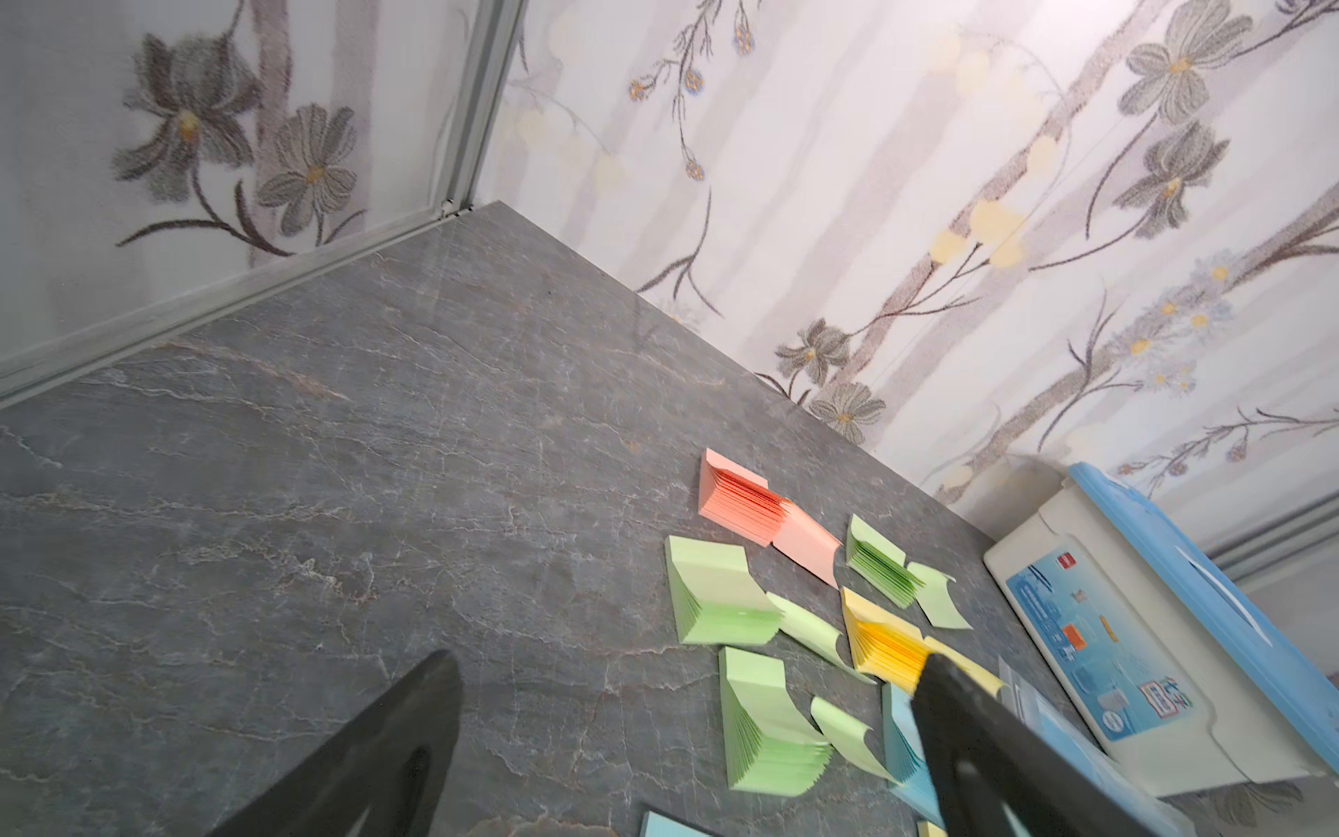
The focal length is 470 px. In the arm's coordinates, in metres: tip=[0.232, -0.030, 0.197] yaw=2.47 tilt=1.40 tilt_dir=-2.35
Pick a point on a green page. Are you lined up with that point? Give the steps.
Green page: at (806, 629)
Where the gripper would land if lowered straight down: below the picture
Error right in the picture ~ 0.239 m
Error up in the picture ~ 0.161 m
Picture right, in the arm's axes = (cos(yaw), sin(yaw)) = (cos(2.47), sin(2.47)) = (-0.783, 0.622)
Picture up, in the arm's axes = (-sin(yaw), cos(yaw)) = (-0.622, -0.783)
Move = error right * picture right + error up * picture up = 0.239 * (-0.783, 0.622) + 0.161 * (-0.622, -0.783) = (-0.287, 0.023) m
New position = tip + move = (0.232, -0.030) + (-0.287, 0.023) = (-0.055, -0.007) m
Length of the move = sqrt((-0.287)**2 + 0.023**2) = 0.288 m
Lined up (within 0.02 m)? 0.288 >= 0.02, so no
